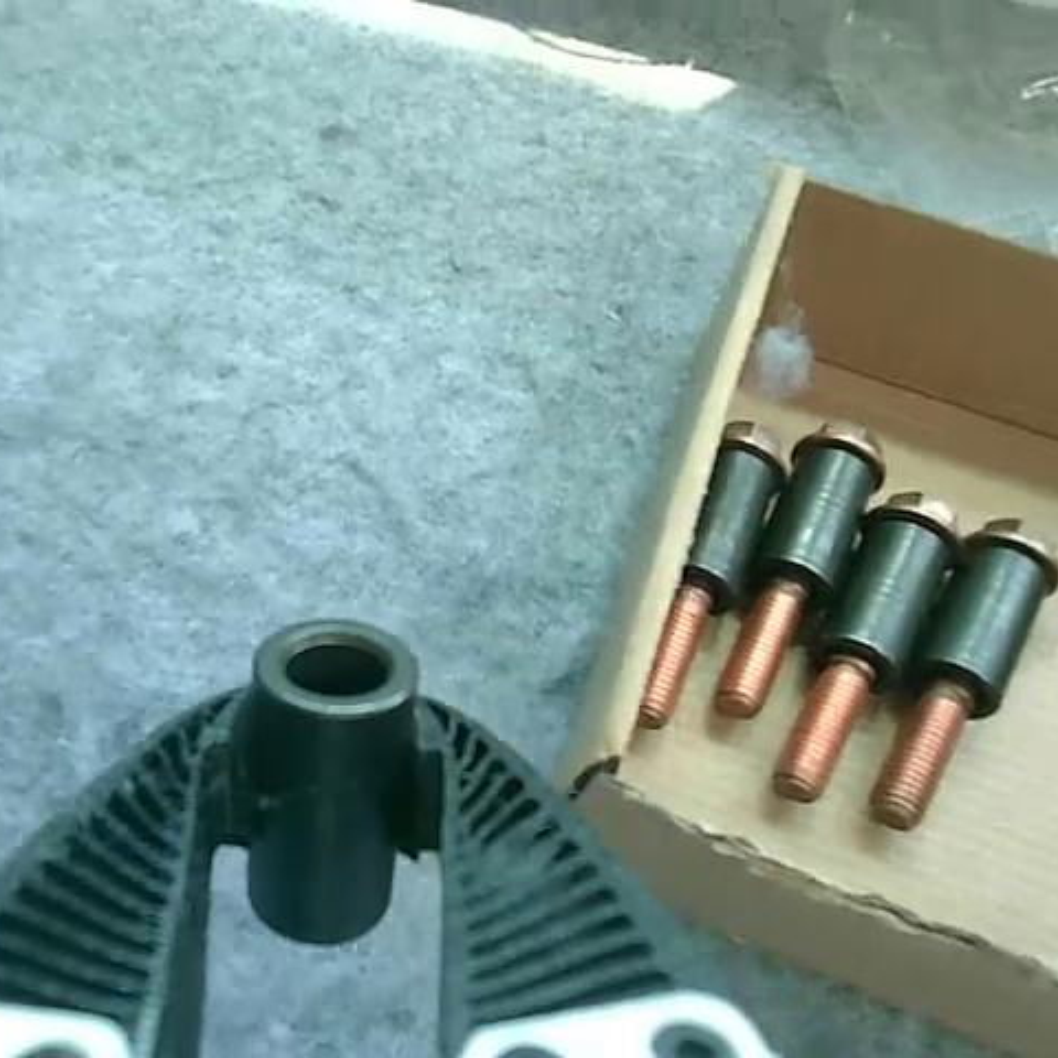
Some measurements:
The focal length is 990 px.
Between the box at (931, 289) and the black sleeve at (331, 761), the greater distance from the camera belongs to the box.
